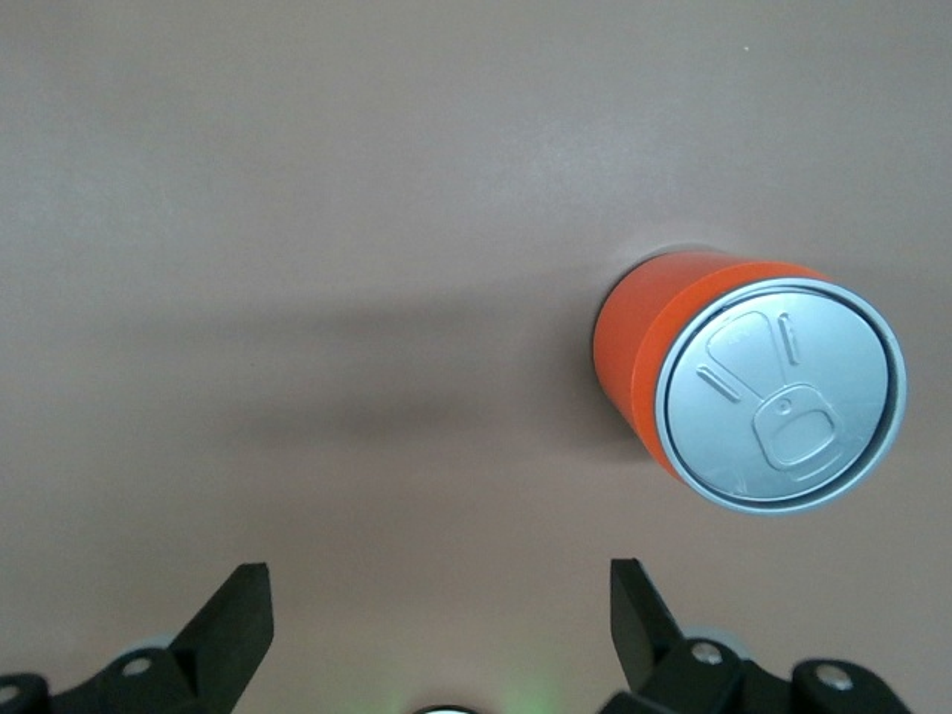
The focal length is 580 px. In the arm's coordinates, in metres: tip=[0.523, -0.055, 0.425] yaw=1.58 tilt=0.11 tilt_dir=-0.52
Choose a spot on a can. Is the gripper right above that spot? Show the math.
Can: at (744, 380)
Where the gripper would land: (488, 329)
Gap right in the image ≈ 0.175 m
Gap up in the image ≈ -0.001 m
Image right, in the arm's axes = (cos(yaw), sin(yaw)) = (cos(1.58), sin(1.58)) = (-0.009, 1.000)
Image up, in the arm's axes = (-sin(yaw), cos(yaw)) = (-1.000, -0.009)
Move = gap right · image right + gap up · image up = 0.175 · (-0.009, 1.000) + (-0.001) · (-1.000, -0.009) = (-0.001, 0.175) m
Goal = tip + move = (0.523, -0.055) + (-0.001, 0.175) = (0.522, 0.120) m
Distance to move = √((-0.001)² + 0.175²) = 0.175 m
Lined up (within 0.02 m)? 0.175 ≥ 0.02, so no
